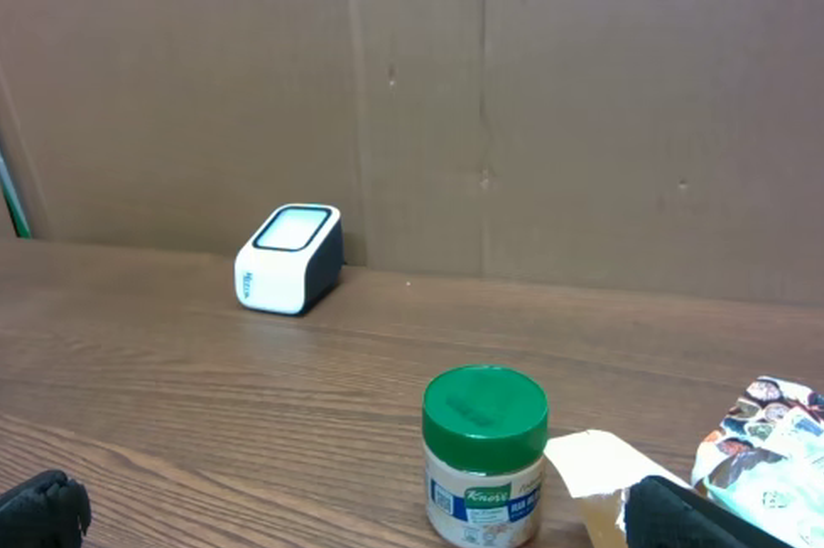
Query: Robot, how far are your fingertips from the green lid?
Options: 9.9 cm | 20.2 cm | 41.2 cm | 4.8 cm
Result: 20.2 cm
